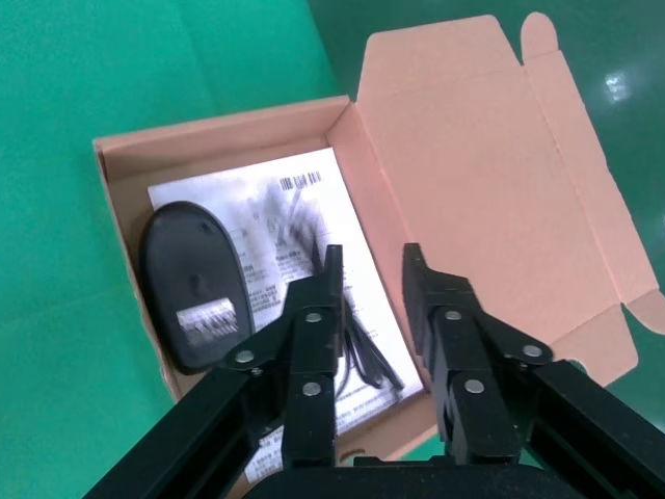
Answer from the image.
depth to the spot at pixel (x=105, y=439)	11.0 in
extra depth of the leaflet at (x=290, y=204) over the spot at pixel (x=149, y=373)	2.3 in
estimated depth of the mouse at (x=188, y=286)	12.0 in
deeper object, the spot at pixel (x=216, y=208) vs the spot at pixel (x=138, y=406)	The spot at pixel (x=216, y=208)
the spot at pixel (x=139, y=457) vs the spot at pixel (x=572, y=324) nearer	The spot at pixel (x=139, y=457)
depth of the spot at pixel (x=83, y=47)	13.1 in
